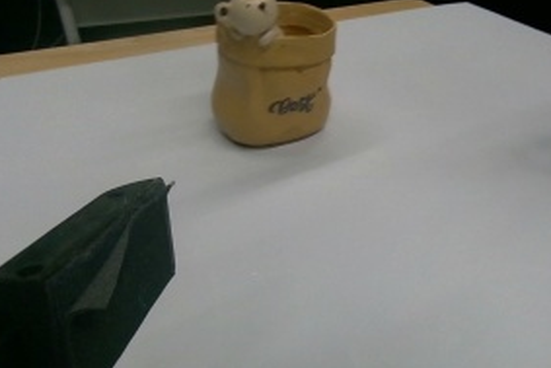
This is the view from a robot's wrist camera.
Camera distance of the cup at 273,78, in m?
0.259 metres.
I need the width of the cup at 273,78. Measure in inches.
2.8 inches.
